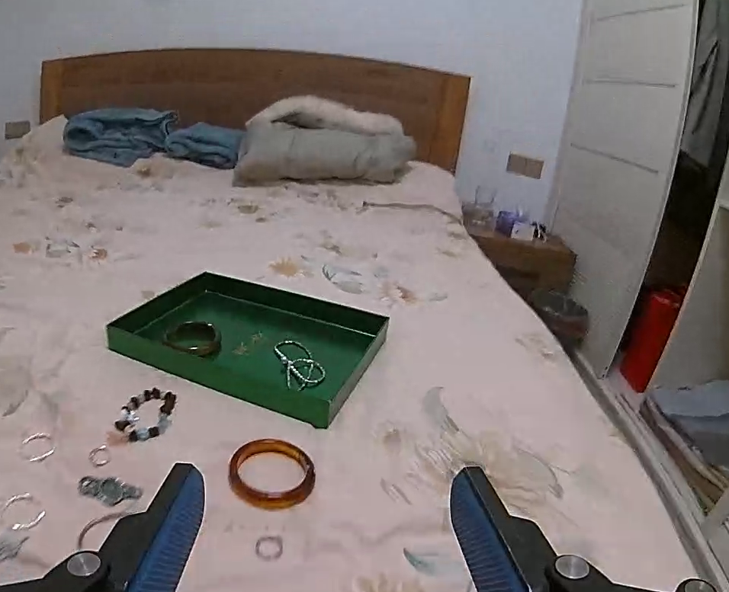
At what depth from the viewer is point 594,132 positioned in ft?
5.417

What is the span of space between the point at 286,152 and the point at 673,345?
132.1 centimetres

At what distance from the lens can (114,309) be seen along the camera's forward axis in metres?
0.602

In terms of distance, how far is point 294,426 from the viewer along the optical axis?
1.471ft

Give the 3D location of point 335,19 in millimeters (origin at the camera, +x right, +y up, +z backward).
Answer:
(-92, 1129, -1672)

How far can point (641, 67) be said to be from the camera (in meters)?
1.310

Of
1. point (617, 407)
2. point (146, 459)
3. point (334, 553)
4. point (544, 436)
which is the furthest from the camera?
point (617, 407)

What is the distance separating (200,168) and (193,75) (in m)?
0.532

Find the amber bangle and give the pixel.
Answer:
(271, 473)

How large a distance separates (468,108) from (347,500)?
5.955 ft

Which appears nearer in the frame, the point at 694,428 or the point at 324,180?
the point at 694,428

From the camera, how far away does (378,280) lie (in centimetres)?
84.9

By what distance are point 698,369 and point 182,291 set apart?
150.9 centimetres

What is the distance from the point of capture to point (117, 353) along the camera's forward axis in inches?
20.07

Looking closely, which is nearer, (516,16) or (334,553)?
(334,553)

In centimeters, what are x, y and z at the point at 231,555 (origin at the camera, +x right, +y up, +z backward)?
(-9.6, -19.0, -29.9)

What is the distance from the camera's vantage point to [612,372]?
1.508 meters

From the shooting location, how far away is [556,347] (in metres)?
0.709
